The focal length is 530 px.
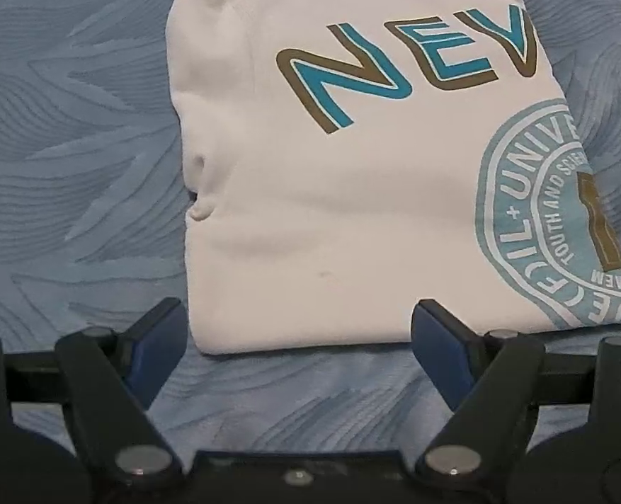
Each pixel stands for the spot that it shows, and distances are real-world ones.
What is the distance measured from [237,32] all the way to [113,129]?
0.382 ft

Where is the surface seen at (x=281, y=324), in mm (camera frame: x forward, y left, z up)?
(251, 14, -35)

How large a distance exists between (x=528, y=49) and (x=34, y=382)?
0.363 metres

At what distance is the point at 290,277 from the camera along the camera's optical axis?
0.264 meters

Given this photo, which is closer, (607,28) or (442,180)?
(442,180)

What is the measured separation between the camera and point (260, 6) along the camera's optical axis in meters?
0.367

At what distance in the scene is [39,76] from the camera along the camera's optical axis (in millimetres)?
330

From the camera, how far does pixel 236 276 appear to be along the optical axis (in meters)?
0.264

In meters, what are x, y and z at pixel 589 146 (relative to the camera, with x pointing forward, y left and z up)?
(0.318, -0.189, 0.067)

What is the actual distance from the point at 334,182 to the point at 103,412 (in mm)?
235

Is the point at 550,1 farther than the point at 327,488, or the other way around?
the point at 550,1

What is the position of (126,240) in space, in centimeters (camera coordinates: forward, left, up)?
(27.3, 9.8, 0.5)

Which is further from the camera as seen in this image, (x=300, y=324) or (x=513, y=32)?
(x=513, y=32)

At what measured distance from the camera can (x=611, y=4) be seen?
39.4 centimetres

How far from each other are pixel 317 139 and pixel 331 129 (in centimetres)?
1.2

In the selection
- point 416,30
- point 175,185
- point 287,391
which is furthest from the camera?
point 416,30

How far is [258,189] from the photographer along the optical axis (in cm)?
29.0

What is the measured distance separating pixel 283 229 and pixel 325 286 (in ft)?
0.129

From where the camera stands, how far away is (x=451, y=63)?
33.3 centimetres

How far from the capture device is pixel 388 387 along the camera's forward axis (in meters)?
0.242

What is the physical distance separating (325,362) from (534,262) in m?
0.124

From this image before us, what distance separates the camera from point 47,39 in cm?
34.9

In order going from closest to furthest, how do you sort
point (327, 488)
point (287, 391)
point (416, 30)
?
point (327, 488) → point (287, 391) → point (416, 30)
